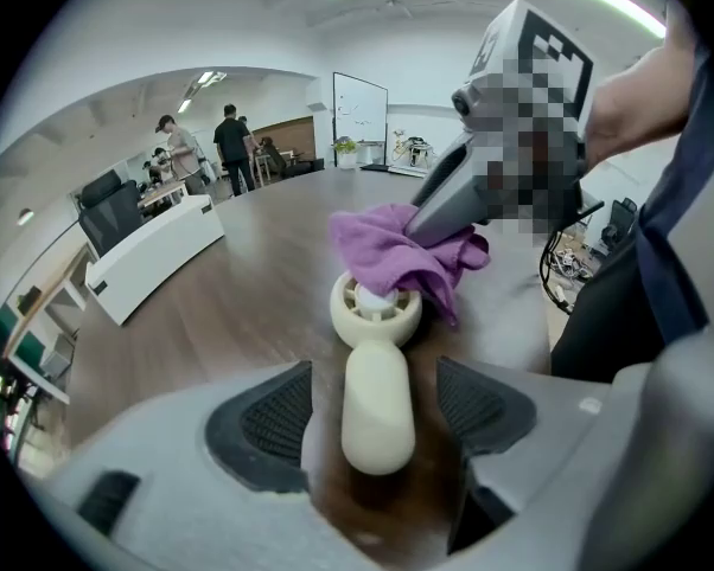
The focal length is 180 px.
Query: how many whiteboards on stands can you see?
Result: just one
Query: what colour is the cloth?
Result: purple
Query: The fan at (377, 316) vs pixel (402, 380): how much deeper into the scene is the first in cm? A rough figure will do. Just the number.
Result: 4
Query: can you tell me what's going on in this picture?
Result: a gripper is holding a cloth against a small cream handheld fan on a brown table, with an office and a few people in the background.
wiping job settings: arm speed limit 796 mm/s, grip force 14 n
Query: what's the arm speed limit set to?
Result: 796 mm/s
